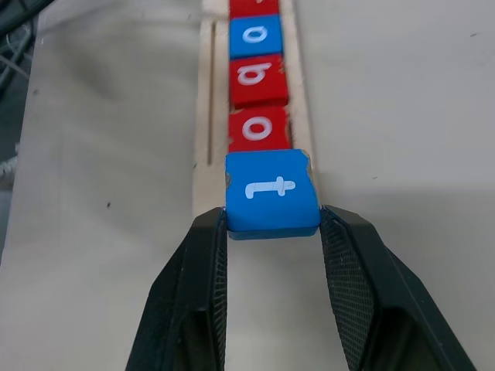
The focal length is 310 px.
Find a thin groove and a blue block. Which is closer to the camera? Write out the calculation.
Thin groove: pixel (213, 25), depth ≈ 20.5 cm
Blue block: pixel (272, 202), depth ≈ 9.8 cm
Compare the depths: 9.8 < 20.5
Closer: blue block
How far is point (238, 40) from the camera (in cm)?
18.1
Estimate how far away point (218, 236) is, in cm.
7.8
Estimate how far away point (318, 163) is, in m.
0.156
